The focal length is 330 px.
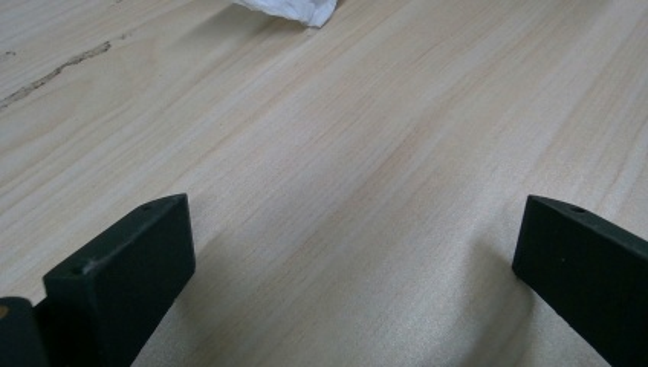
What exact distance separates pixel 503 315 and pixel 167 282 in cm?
8.8

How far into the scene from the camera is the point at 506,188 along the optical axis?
109 mm

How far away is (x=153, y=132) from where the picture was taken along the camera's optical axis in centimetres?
11.9

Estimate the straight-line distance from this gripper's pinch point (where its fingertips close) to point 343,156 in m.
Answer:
0.017

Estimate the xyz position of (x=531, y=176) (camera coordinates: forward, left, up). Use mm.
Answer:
(111, -70, 2)

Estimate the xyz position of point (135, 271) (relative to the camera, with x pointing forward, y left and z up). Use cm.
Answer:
(6.1, 3.5, -1.6)

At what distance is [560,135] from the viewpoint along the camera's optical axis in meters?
0.119

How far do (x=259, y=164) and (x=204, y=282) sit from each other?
4.1 cm

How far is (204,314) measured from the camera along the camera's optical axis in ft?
0.302

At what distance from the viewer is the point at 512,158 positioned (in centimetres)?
11.5

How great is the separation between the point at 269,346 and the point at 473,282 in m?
0.060

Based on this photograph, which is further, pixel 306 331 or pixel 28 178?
pixel 28 178

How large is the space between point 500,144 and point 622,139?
45mm

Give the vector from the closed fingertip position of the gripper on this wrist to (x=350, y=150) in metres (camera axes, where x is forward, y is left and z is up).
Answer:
(0.002, 0.000, 0.019)

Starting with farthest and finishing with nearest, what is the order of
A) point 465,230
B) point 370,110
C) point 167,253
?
point 370,110 > point 465,230 > point 167,253

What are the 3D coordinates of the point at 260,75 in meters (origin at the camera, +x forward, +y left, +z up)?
(0.132, 0.025, 0.043)

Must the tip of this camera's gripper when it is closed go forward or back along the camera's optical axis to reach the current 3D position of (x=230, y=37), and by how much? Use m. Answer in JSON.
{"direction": "forward", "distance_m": 0.028}

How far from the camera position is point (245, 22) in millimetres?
146

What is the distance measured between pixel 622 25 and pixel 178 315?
209 mm

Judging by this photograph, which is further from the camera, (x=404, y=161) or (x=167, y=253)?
(x=404, y=161)

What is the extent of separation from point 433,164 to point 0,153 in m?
0.151

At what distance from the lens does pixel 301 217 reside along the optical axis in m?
0.105

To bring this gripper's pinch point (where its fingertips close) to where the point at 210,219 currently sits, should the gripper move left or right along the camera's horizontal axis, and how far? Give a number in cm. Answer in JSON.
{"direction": "left", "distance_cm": 4.6}

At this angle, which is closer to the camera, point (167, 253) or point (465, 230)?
point (167, 253)

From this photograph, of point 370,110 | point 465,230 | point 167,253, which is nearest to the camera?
point 167,253

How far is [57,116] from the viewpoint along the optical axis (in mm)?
123

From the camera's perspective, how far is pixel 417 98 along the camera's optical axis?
0.127m
